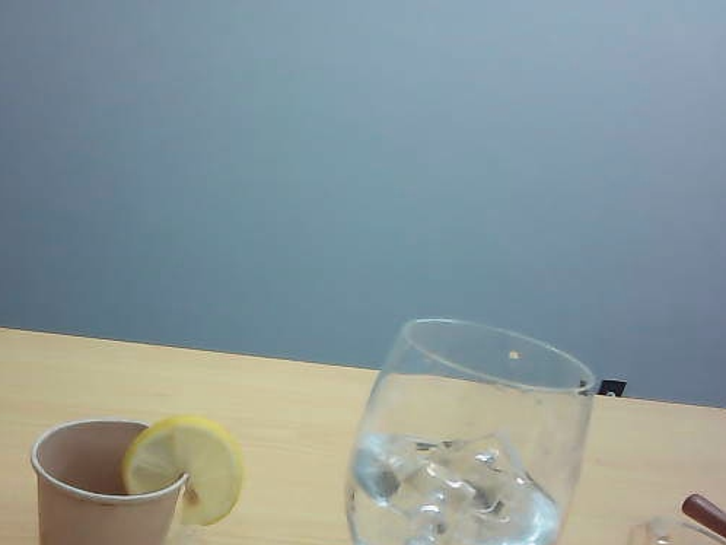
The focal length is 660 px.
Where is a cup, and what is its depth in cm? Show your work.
Location: (104, 532)
Endpoints: (39, 536), (168, 527)
Span in pixels = sqrt((168 - 39)**2 + (536 - 527)**2) = 129 px
True span ~ 6.0 cm
Distance from the camera = focal length * true span / span in pixels = 660 * 6.0 / 129 = 30.7 cm
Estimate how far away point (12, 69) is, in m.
1.48
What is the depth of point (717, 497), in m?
0.64
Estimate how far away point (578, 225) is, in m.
1.90
